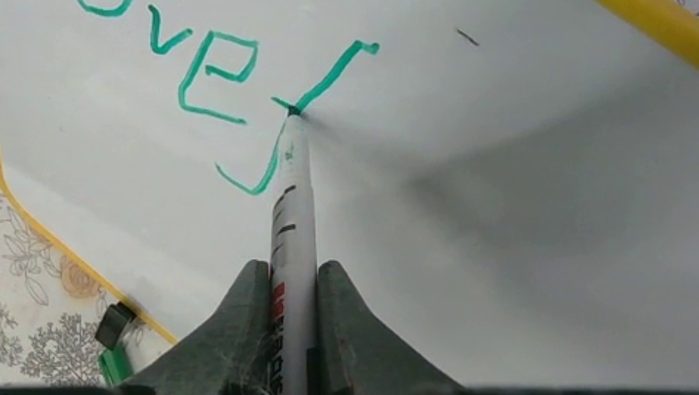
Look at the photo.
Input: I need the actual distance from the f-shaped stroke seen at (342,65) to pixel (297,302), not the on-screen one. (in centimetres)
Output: roughly 7.0 centimetres
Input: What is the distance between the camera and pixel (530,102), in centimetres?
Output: roughly 14.6 centimetres
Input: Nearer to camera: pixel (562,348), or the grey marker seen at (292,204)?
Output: the grey marker seen at (292,204)
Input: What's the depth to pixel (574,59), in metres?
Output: roughly 0.135 metres
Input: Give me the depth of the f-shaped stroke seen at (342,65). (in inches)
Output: roughly 6.5 inches
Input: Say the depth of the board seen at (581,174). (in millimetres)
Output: roughly 153 millimetres
